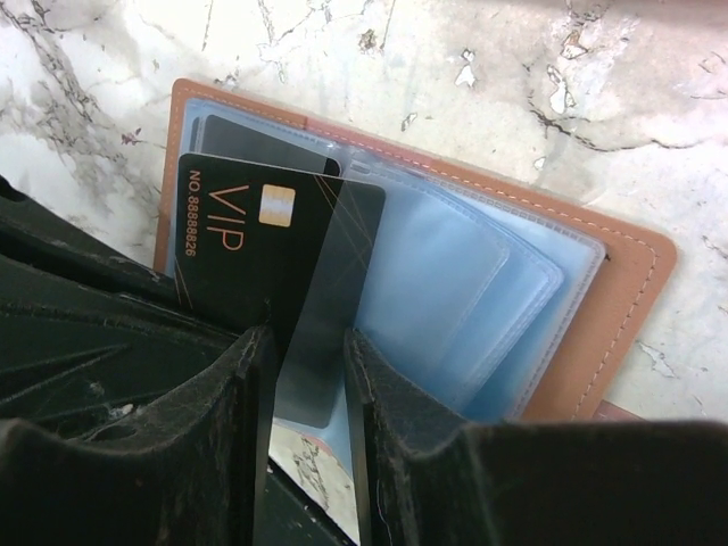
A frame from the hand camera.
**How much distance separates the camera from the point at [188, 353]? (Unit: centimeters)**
13.8

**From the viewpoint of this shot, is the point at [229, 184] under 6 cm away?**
no

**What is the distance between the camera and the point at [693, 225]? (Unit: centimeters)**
10.6

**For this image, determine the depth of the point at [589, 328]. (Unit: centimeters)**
11.8

